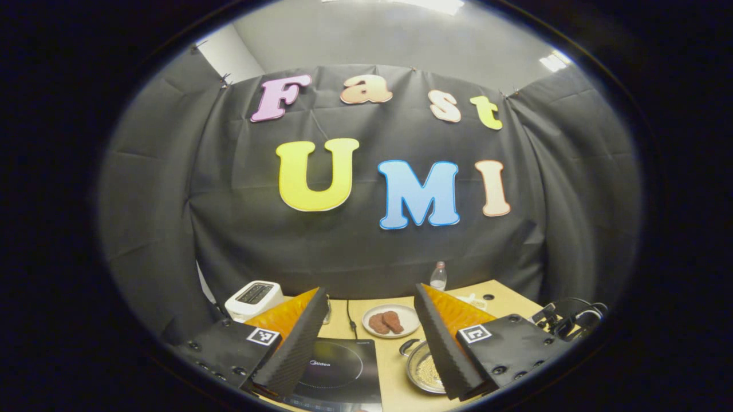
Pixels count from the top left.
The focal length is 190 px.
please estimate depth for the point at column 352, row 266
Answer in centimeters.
73.2
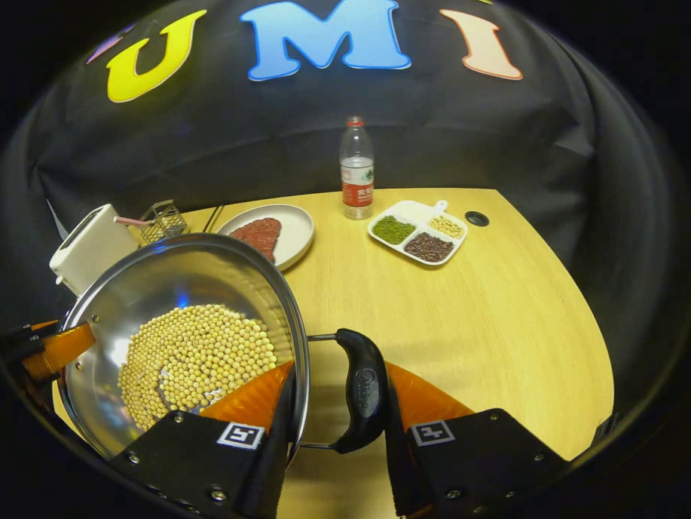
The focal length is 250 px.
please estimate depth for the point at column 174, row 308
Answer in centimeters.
20.3
